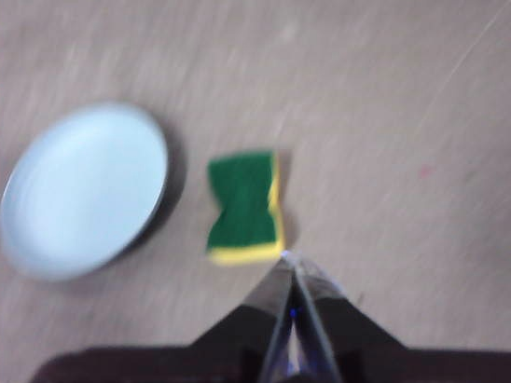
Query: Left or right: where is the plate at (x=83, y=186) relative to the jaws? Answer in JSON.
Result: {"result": "left"}
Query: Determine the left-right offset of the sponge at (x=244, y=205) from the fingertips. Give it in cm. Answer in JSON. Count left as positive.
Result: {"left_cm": 4.4}
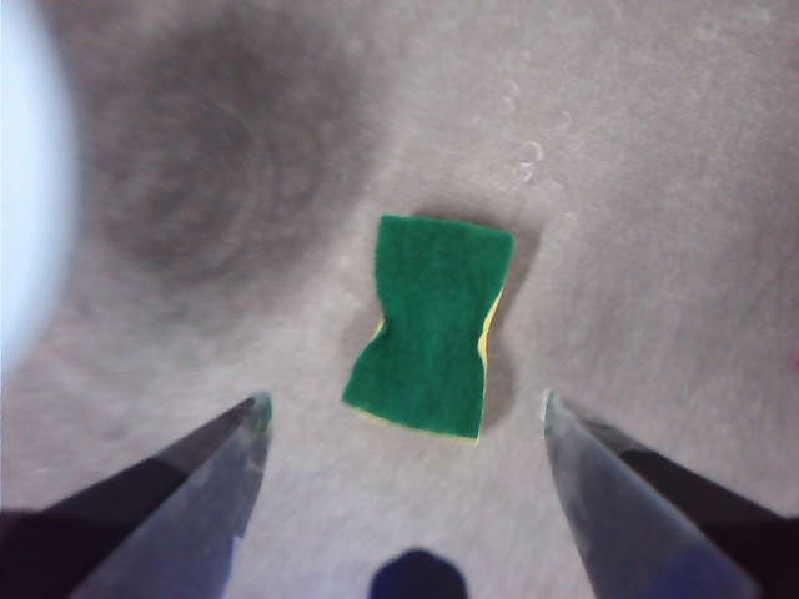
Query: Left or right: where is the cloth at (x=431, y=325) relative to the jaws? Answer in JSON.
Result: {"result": "right"}
